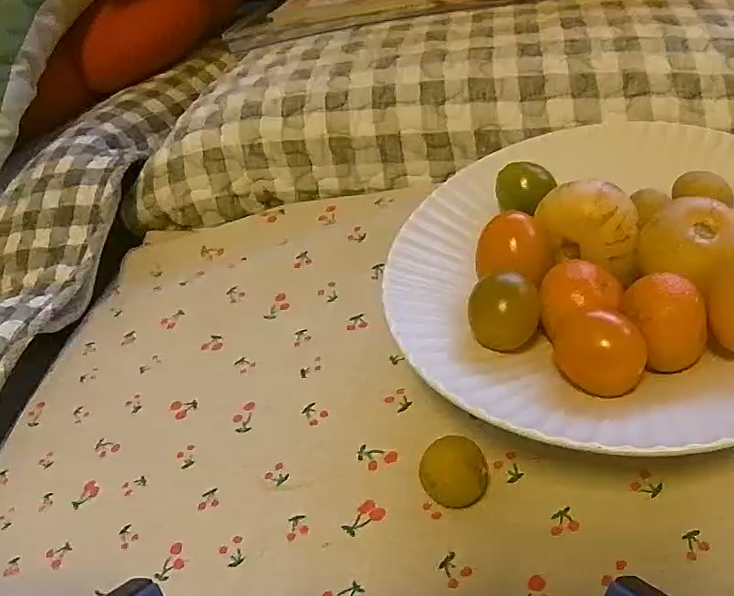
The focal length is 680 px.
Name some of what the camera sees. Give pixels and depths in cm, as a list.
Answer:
- white plate (663,427): 20.2 cm

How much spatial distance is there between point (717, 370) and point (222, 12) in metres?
0.599

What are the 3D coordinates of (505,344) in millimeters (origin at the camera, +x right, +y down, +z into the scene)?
(54, 18, 260)

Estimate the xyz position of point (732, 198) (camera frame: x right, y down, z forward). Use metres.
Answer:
(0.166, -0.052, 0.279)

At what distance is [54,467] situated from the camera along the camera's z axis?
33.5 cm

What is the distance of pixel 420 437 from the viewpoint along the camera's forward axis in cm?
27.7

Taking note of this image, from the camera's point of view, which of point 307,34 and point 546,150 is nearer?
point 546,150

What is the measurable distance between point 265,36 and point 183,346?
0.291 m

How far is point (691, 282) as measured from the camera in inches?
9.27

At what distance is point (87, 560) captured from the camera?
0.279 m

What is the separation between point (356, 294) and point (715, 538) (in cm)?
22.0

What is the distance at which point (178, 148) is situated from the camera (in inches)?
18.08

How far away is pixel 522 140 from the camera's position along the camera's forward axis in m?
0.384

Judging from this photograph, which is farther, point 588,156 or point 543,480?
point 588,156

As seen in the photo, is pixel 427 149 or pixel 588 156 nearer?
pixel 588 156

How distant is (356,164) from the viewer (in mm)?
424

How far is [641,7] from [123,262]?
40.2 cm

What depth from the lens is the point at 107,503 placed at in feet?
0.992
